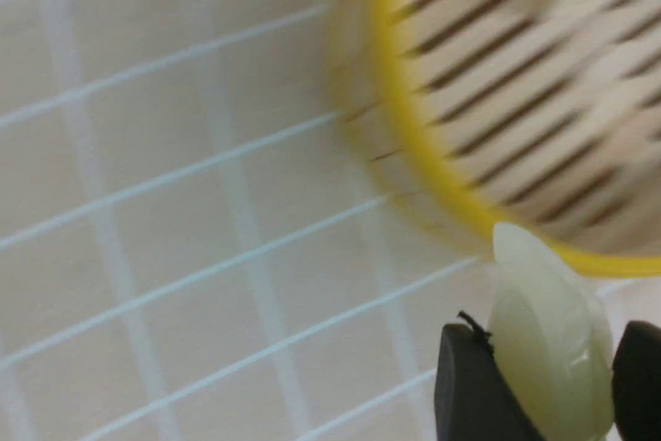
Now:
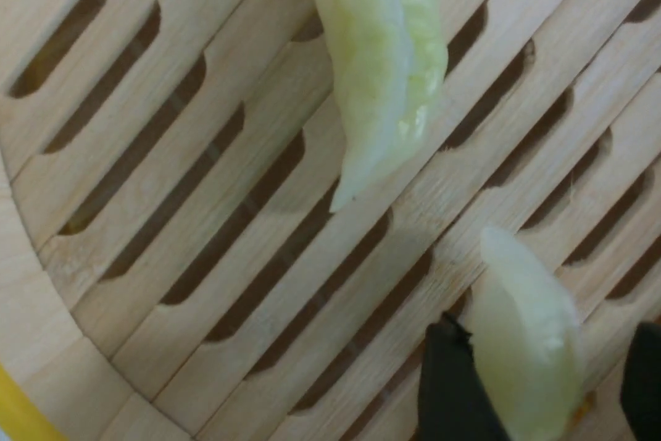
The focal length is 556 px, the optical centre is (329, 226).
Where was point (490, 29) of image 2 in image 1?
out of view
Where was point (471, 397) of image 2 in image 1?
on the gripper
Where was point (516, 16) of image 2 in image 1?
out of view
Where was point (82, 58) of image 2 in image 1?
out of view
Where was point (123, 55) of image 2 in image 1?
out of view
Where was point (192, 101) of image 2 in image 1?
out of view
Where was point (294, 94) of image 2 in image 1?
out of view
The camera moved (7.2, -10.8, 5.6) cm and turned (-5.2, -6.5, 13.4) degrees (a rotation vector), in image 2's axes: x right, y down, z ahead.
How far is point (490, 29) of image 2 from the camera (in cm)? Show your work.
Same point in image 1: out of view, so can't triangulate
Depth by eye ≈ 13.3 cm
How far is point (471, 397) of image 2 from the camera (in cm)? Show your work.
Same point in image 1: it moves with the camera, so can't triangulate
Depth by eye ≈ 8.4 cm
